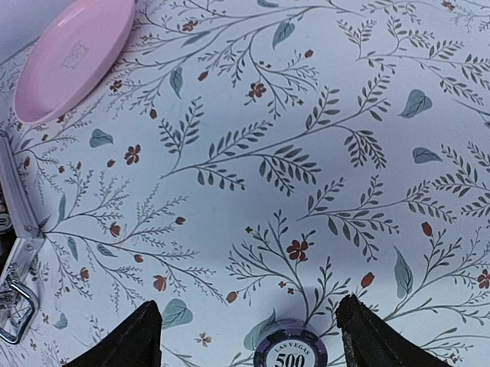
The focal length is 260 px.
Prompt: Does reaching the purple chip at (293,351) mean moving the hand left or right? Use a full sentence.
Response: For alignment with the purple chip at (293,351), the direction of travel is right.

